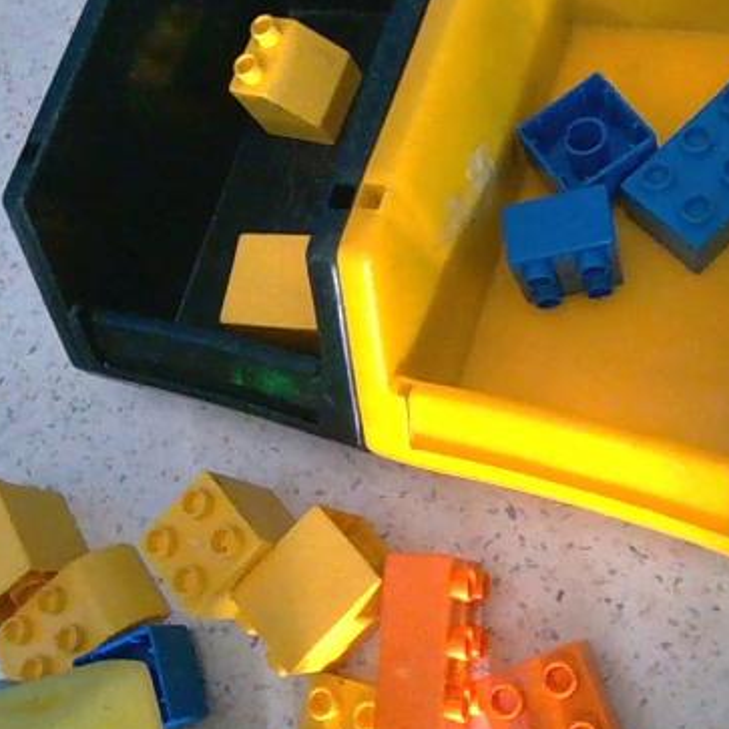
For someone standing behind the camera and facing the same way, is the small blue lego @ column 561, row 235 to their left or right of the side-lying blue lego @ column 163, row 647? right
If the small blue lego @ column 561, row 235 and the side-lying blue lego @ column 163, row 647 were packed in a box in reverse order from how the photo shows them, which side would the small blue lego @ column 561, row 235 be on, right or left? left
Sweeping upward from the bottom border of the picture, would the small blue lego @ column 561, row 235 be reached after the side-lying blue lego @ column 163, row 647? yes
